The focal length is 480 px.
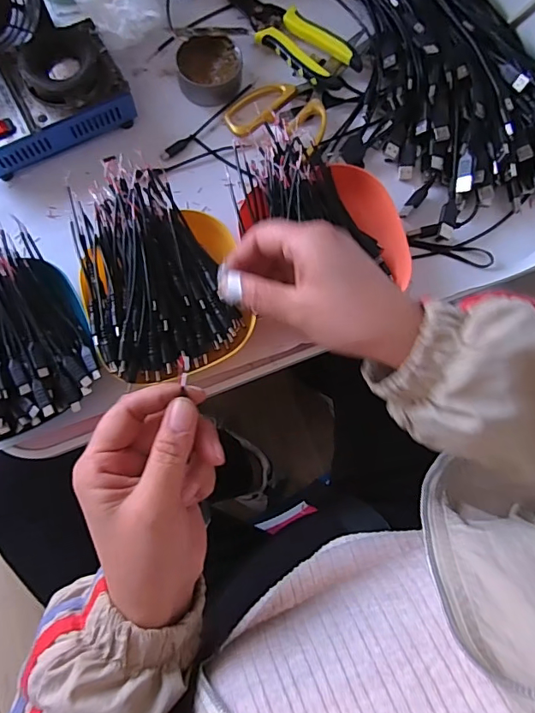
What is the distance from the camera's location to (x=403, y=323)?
0.913 feet

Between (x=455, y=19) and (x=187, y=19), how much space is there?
0.270 meters

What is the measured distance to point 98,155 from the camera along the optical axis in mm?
447

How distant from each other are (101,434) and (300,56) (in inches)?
15.92

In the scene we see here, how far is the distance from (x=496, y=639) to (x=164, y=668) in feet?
0.560

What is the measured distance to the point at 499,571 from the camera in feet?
0.833

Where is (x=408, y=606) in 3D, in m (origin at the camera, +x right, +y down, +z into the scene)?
(0.074, 0.132, 0.267)

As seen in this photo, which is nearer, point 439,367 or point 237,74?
point 439,367

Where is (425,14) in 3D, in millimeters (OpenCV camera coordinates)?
(155, -338, 466)

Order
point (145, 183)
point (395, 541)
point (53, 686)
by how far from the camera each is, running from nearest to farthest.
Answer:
point (53, 686) → point (395, 541) → point (145, 183)

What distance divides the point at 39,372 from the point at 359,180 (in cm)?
31.3

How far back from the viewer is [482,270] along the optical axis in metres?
0.442

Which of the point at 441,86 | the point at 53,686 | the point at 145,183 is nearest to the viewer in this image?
the point at 53,686

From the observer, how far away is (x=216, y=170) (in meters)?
0.450

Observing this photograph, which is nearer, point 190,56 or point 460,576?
point 460,576

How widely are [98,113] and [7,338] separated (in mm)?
221

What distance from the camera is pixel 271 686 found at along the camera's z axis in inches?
10.02

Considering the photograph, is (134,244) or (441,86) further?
(441,86)

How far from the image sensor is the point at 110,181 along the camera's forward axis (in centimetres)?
38.4

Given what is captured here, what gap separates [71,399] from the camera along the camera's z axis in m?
0.371

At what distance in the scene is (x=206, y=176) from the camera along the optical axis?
1.473 feet

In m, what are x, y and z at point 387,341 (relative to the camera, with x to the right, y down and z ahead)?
(0.069, -0.009, 0.281)

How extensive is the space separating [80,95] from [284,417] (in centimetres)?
63.7
